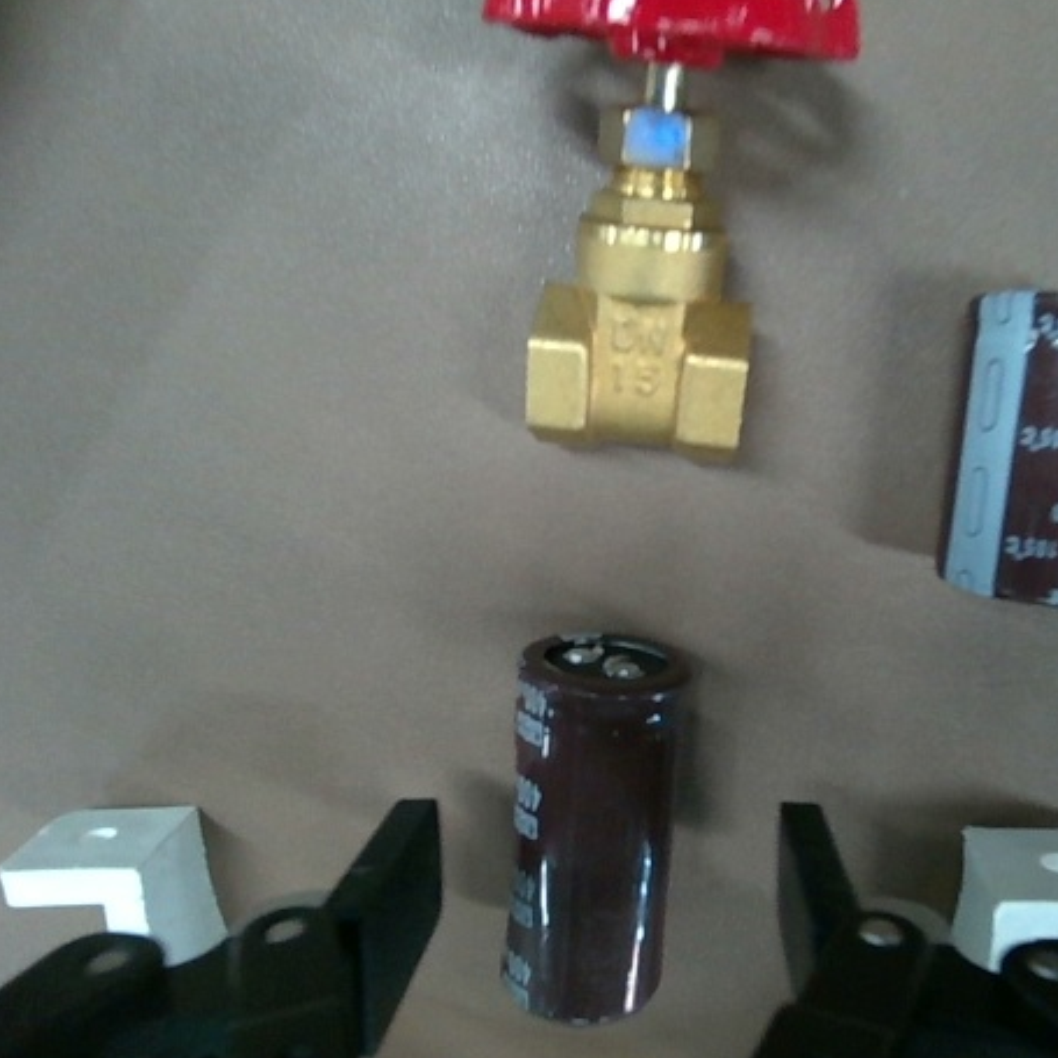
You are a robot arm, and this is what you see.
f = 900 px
> how long the dark brown electrolytic capacitor near (591,824) is?
6.5 centimetres.
> Can you estimate how wide the dark brown electrolytic capacitor near (591,824) actually is?
2.6 centimetres.
> The dark brown electrolytic capacitor near (591,824) is how far from the camera?
14.2 centimetres.
